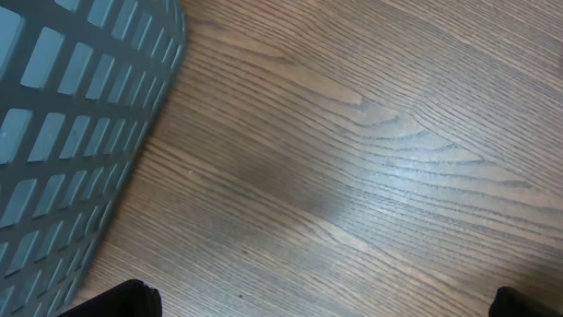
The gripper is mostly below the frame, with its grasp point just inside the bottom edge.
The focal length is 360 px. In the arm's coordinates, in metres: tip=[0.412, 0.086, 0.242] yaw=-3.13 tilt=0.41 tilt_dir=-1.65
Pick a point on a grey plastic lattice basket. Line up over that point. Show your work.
Grey plastic lattice basket: at (45, 109)
Going straight down, the gripper lands at: (310, 198)
Offset right in the picture ≈ -0.126 m
Offset up in the picture ≈ 0.060 m
Picture right, in the arm's axes = (cos(yaw), sin(yaw)) = (cos(-3.13), sin(-3.13)) = (-1.000, -0.012)
Picture up, in the arm's axes = (-sin(yaw), cos(yaw)) = (0.012, -1.000)
Move = offset right × picture right + offset up × picture up = -0.126 × (-1.000, -0.012) + 0.060 × (0.012, -1.000) = (0.127, -0.058) m
Target = tip + move = (0.412, 0.086) + (0.127, -0.058) = (0.539, 0.028) m
Distance to move = √(0.127² + (-0.058)²) = 0.140 m
Lined up before the move (within 0.02 m)? 0.140 ≥ 0.02, so no
